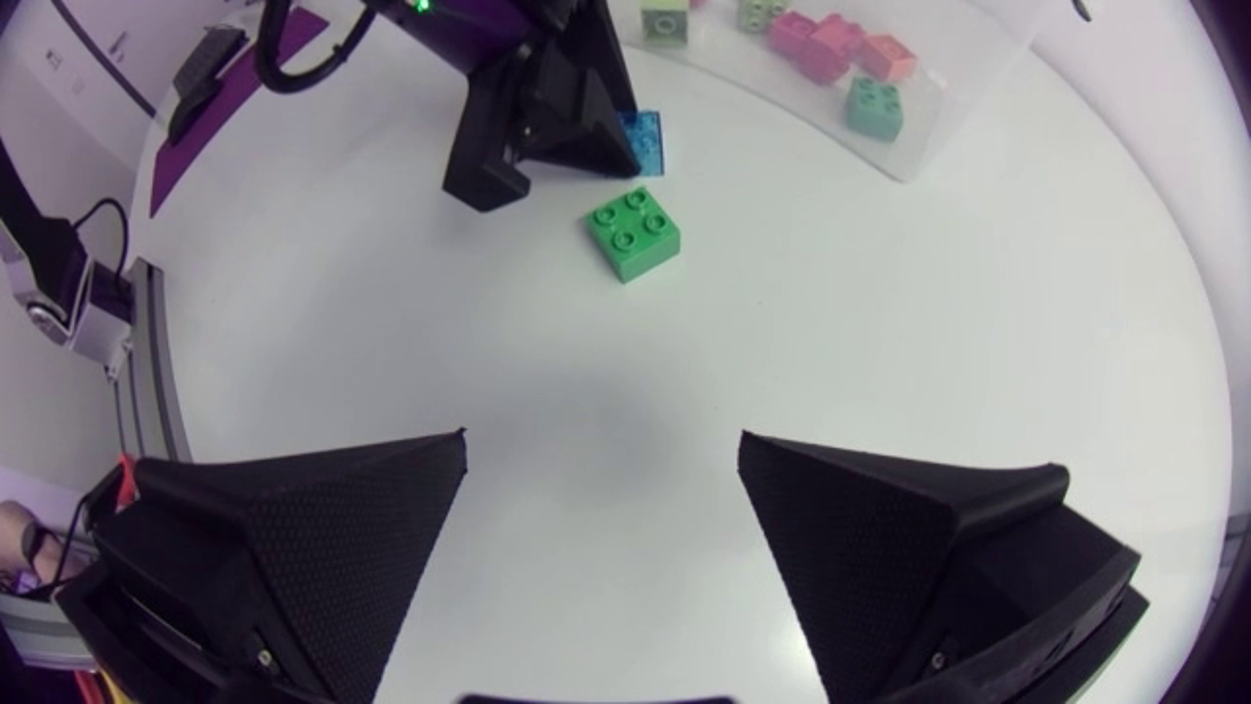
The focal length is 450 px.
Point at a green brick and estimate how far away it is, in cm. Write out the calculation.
Position in the image: (636, 233)
Edge pixels: (616, 199), (655, 265)
Size in pixels = √((655 - 616)² + (265 - 199)²) = 77 px
Actual size ≈ 3.5 cm
Depth = focal length × actual size / size in pixels = 450 × 3.5 / 77 = 20.5 cm
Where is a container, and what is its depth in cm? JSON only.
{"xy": [880, 67], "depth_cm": 22.6}
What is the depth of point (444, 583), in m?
0.169
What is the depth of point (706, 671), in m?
0.144
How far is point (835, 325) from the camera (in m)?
0.187
